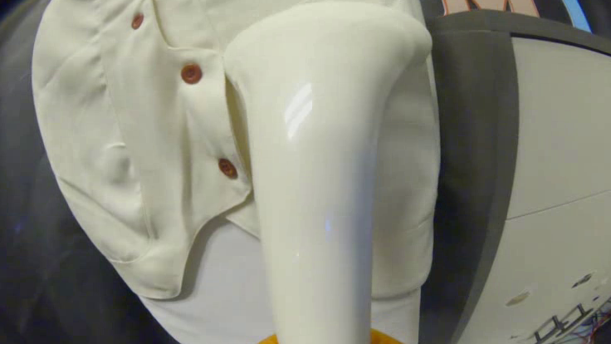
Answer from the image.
So how far away from us is the spot at column 193, row 63 in this picture, in centimeters? Leave out the unit. Answer: 15.5
So how far away from us is the spot at column 136, row 225 in this picture, in centimeters? Leave out the unit. Answer: 21.3
So how far away from us is the spot at column 442, row 140 in this picture, in centimeters? Leave out the unit. Answer: 18.2
So how far away from us is the spot at column 146, row 155 in this picture, in centimeters? Leave out the unit. Answer: 18.3
